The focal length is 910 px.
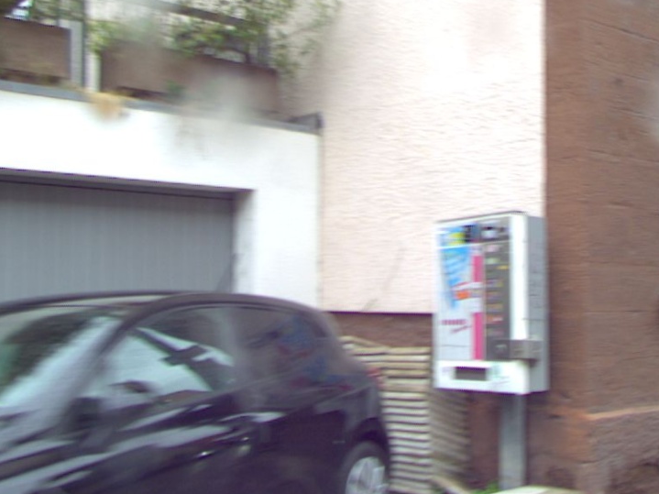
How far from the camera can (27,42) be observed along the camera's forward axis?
20.2 feet

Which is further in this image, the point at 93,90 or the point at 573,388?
the point at 93,90

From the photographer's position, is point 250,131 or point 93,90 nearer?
point 93,90

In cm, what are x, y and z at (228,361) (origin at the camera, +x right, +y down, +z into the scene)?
(-46, 50, 416)

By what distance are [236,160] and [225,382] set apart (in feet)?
10.3

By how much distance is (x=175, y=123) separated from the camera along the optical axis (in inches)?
263

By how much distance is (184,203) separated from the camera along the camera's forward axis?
276 inches

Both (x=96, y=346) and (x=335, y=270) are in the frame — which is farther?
(x=335, y=270)

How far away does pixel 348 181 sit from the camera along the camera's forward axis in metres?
7.25

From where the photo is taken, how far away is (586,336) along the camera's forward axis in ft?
17.8

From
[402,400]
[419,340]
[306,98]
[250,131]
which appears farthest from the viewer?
[306,98]

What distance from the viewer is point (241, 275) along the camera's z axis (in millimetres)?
7211

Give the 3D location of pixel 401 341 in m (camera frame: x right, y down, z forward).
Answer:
(0.54, 0.67, 6.72)

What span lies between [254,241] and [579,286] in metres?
2.66

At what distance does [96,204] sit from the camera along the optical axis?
652 cm

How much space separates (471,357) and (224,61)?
310 cm

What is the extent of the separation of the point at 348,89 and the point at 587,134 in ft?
7.70

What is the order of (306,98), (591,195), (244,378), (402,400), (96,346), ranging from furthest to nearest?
1. (306,98)
2. (402,400)
3. (591,195)
4. (244,378)
5. (96,346)

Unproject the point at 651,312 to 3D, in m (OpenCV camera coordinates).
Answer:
(2.06, 0.41, 5.81)

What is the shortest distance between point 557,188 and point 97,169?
3086 millimetres

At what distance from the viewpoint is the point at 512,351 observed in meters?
5.30

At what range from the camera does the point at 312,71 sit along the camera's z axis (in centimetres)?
768

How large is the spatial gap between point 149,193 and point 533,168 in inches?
111
